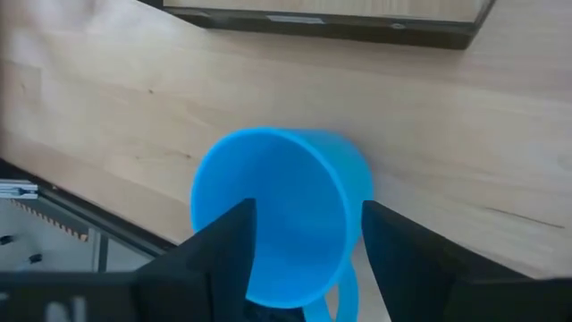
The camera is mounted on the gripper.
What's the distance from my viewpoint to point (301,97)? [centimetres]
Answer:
21.9
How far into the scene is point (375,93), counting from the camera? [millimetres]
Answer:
195
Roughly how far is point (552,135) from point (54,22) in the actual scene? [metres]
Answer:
0.485
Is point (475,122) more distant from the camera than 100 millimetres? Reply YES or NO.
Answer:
YES.
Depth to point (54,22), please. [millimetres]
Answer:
344
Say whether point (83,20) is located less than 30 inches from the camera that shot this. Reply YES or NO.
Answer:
YES.
